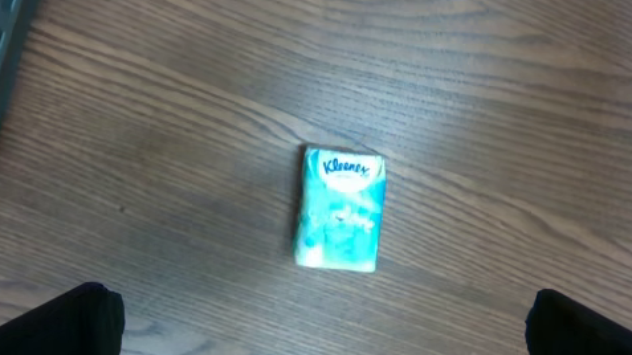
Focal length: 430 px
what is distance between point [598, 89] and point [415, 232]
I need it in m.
0.174 meters

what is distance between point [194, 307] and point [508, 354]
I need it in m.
0.232 meters

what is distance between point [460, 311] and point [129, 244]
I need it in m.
0.236 meters

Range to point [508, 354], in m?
0.325 meters

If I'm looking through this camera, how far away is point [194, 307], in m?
0.295 meters

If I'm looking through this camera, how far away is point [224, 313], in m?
0.297 meters

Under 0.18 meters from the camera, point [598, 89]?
no

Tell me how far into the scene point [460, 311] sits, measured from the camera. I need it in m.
0.317 meters

